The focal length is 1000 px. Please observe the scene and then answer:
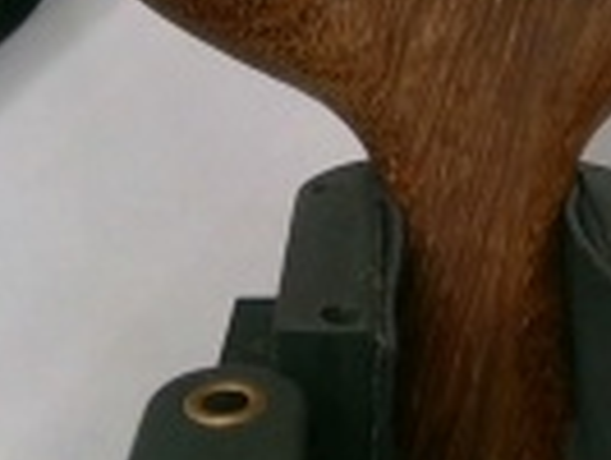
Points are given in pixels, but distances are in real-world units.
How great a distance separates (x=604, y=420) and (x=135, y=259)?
0.468 ft

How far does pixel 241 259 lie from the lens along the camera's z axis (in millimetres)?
198

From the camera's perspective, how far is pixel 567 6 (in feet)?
0.256

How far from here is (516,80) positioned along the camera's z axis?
7.9 centimetres

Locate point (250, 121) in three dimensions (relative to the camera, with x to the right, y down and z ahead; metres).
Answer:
(-0.012, -0.024, 0.219)

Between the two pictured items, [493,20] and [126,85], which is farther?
[126,85]

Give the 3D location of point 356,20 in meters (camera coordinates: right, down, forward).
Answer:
(0.004, -0.017, 0.079)

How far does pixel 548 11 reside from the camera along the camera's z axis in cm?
7.8

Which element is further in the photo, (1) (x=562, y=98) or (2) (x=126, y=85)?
(2) (x=126, y=85)

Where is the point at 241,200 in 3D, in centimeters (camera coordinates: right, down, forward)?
(-1.3, -0.6, 20.7)

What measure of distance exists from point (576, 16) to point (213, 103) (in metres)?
0.153

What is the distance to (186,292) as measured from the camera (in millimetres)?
197

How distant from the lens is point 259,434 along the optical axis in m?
0.063

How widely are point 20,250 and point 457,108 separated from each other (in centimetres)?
15.1

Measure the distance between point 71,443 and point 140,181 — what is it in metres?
0.059

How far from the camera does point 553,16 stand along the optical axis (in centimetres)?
7.8

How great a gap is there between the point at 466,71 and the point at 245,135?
0.462 feet

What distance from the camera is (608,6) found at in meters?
0.078

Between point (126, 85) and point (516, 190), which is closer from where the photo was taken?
point (516, 190)

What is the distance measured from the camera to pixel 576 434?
0.078 metres
